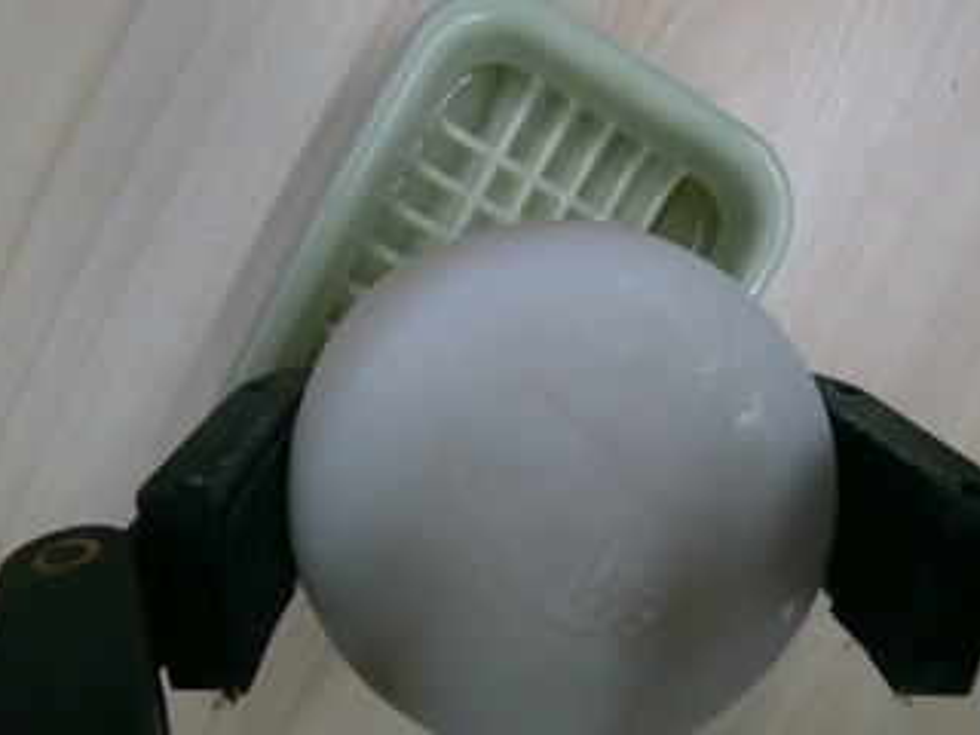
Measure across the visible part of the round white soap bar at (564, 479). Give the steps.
Actual size ≈ 6.2 cm
Edges: (292, 479), (834, 479)
Size in the image = 834 - 292 = 542 px
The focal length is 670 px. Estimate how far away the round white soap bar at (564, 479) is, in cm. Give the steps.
Distance = focal length * actual size / size in the image = 670 * 6.2 / 542 = 7.7 cm
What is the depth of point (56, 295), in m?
0.15
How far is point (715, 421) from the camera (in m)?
0.07
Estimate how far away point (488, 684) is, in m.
0.07
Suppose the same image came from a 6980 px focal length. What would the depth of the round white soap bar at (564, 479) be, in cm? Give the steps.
Distance = focal length * actual size / size in the image = 6980 * 6.2 / 542 = 79.8 cm
